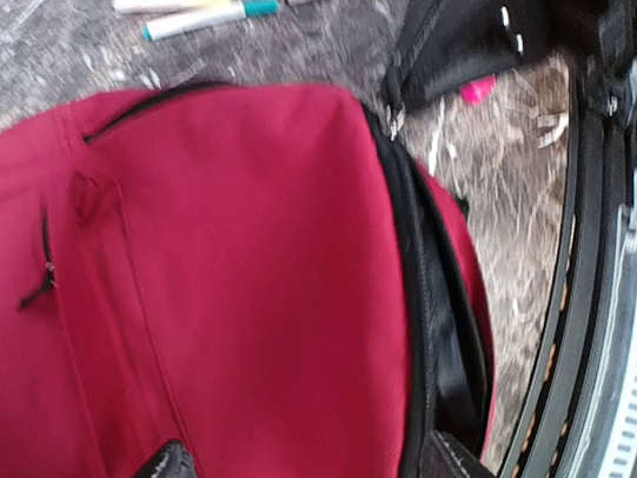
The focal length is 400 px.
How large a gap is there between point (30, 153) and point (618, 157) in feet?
1.609

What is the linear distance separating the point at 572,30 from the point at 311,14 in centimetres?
25.9

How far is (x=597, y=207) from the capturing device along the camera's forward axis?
28.1 centimetres

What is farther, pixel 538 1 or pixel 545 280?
pixel 545 280

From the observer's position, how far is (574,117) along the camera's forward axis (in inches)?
12.23

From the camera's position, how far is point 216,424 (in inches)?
7.82

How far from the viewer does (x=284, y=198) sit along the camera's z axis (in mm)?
202

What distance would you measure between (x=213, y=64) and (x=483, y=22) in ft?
0.780

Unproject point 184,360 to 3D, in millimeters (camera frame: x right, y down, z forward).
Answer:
(-75, 69, 211)

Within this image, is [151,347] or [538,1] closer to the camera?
[538,1]

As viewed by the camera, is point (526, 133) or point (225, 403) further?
point (526, 133)

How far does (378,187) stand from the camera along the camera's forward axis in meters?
0.148

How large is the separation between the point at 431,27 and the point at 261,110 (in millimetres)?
106

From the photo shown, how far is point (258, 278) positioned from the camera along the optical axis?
206 mm

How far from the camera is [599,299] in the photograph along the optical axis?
0.838 feet

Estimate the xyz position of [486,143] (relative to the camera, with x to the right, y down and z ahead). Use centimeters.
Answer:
(13.2, -7.5, 29.2)

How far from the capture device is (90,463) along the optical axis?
0.180m
